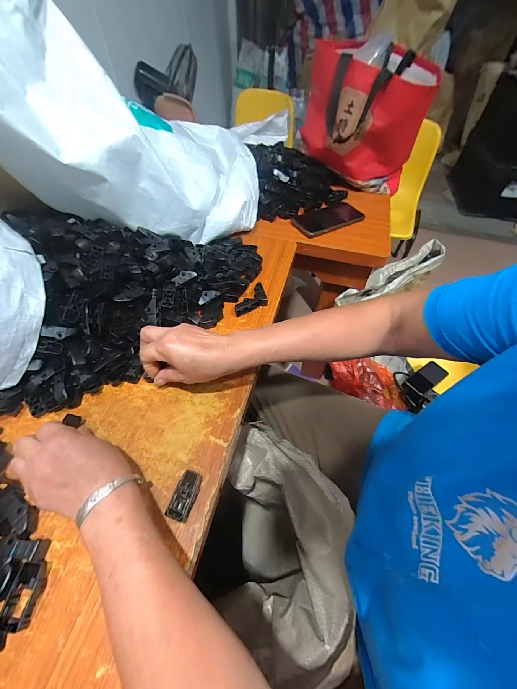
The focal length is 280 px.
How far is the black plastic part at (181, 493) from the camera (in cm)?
32.1
